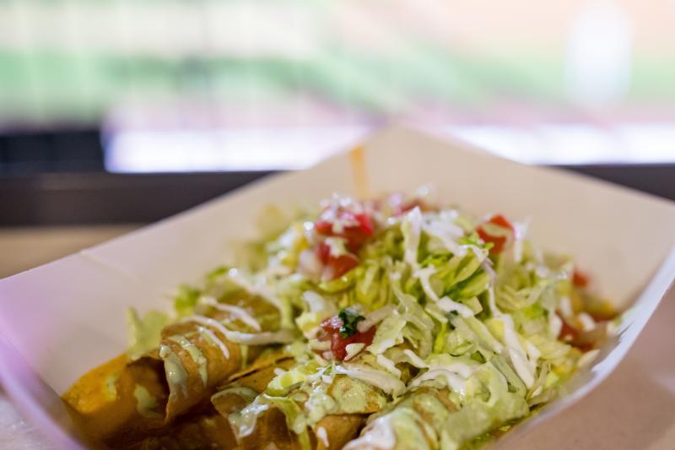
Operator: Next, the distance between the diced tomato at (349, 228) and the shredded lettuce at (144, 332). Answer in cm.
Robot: 6.3
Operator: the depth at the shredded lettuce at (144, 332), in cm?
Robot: 25.8
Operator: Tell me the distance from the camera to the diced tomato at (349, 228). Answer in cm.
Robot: 25.5
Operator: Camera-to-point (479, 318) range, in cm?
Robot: 24.1
